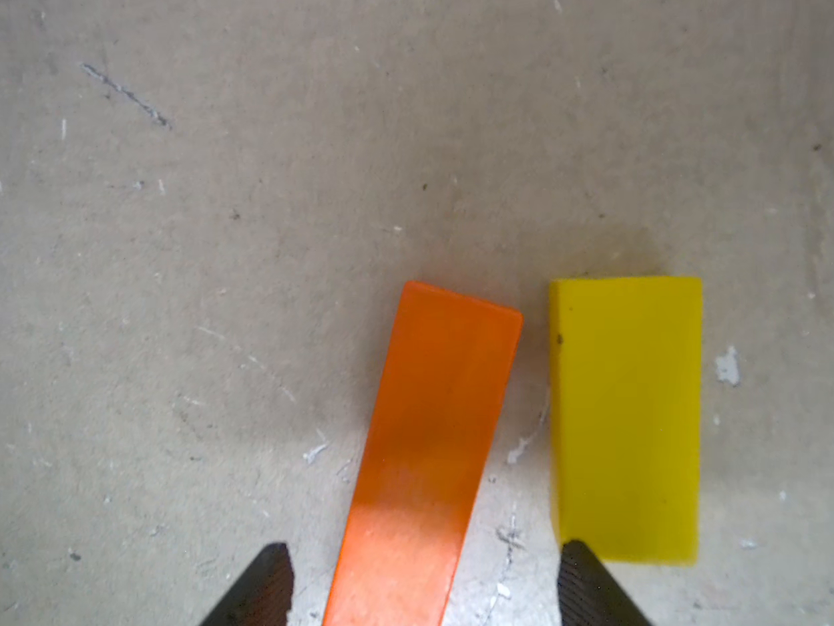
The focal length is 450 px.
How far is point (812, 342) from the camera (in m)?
0.11
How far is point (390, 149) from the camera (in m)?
0.12
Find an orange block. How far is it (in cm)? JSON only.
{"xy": [452, 348], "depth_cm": 10.5}
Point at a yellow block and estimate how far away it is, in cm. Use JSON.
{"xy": [626, 325], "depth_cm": 9.8}
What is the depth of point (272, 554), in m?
0.09
